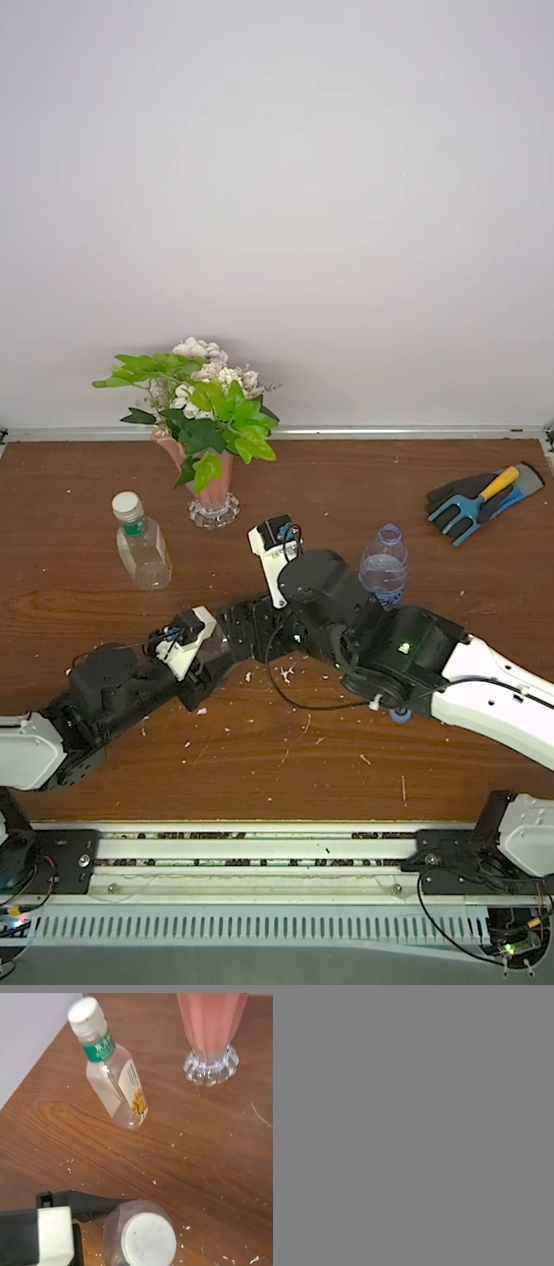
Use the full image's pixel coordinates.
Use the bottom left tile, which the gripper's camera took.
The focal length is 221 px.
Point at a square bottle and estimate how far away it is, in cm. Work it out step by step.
Position in the image: (113, 1079)
Edge pixels: (71, 1006), (143, 1122)
Span in the image = sqrt((143 - 71)^2 + (1122 - 1006)^2) = 137 px
Physical span ≈ 21.0 cm
Depth = focal length * physical span / span in the image = 221 * 21.0 / 137 = 33.9 cm
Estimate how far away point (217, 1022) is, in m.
0.301
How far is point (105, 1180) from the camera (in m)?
0.394
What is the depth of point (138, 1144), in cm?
40.3
